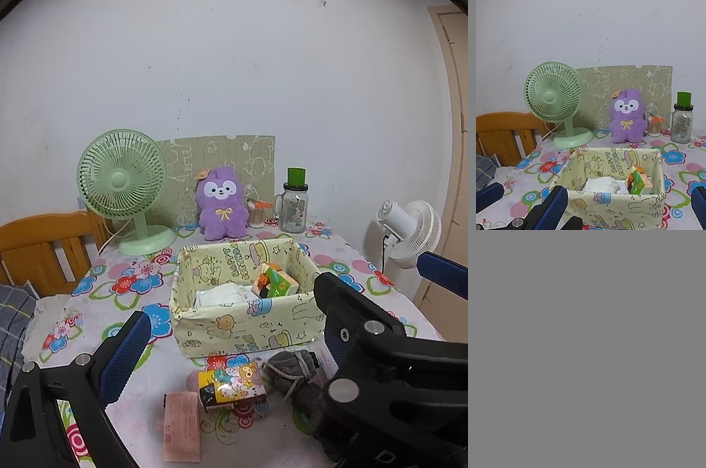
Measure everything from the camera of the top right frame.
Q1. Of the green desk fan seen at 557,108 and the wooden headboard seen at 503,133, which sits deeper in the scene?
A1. Given the green desk fan seen at 557,108 and the wooden headboard seen at 503,133, the farther one from the lens is the wooden headboard.

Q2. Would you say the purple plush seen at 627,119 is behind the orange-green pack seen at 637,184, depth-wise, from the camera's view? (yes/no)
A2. Yes.

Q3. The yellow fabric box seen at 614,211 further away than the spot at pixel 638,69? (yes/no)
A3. No.

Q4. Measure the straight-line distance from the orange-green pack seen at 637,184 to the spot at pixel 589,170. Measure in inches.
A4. As the crow flies, the orange-green pack seen at 637,184 to the spot at pixel 589,170 is 5.5 inches.

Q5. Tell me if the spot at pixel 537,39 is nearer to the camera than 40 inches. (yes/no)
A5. Yes.

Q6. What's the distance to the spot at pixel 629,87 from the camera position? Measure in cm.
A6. From the lens, the spot at pixel 629,87 is about 68.9 centimeters away.

